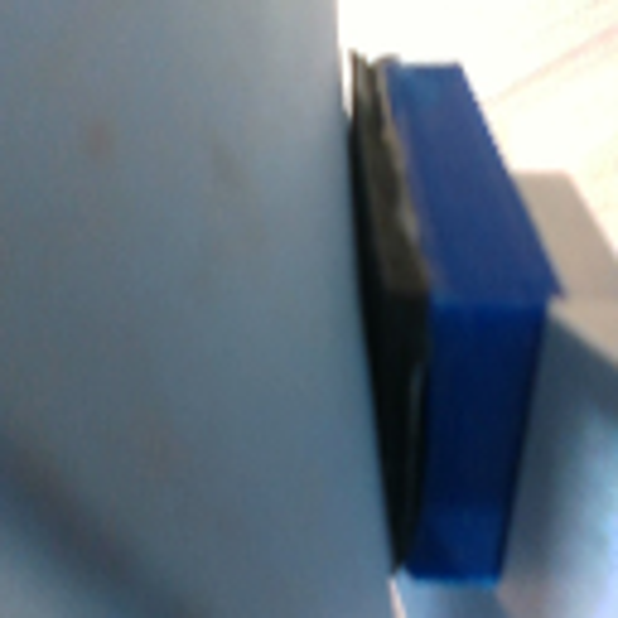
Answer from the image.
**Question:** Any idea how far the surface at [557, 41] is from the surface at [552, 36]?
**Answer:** The surface at [552, 36] lies at a distance from the surface at [557, 41] of about 3 millimeters.

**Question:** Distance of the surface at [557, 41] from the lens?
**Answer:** The surface at [557, 41] appears at a camera distance of 254 millimeters.

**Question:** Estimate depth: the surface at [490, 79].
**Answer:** The distance from the camera to the surface at [490, 79] is 262 millimeters.

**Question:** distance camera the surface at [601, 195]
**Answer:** The distance between the lens and the surface at [601, 195] is 283 millimeters.

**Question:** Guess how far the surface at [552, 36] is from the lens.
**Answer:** The surface at [552, 36] is at a depth of 253 millimeters.

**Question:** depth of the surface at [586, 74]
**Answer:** The z-distance from the camera to the surface at [586, 74] is 260 millimeters.

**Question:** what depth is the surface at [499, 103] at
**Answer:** By my estimate, the surface at [499, 103] is 267 millimeters from the camera.

